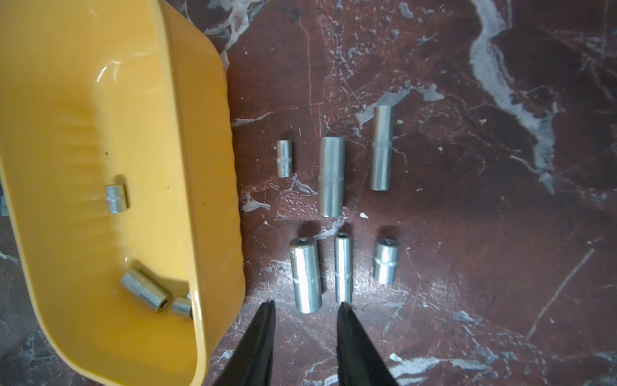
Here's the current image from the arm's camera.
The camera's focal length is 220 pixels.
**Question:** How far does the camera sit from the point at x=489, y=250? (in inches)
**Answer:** Estimated at 5.2 inches.

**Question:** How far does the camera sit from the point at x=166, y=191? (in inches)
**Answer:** Estimated at 7.6 inches.

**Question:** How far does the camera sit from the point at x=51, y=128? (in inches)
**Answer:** Estimated at 6.8 inches.

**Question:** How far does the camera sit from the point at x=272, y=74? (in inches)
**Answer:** Estimated at 6.1 inches.

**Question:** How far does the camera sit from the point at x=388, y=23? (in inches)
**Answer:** Estimated at 5.1 inches.

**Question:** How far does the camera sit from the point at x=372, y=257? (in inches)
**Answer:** Estimated at 6.0 inches.

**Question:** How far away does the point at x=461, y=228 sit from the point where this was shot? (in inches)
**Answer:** Looks like 5.3 inches.

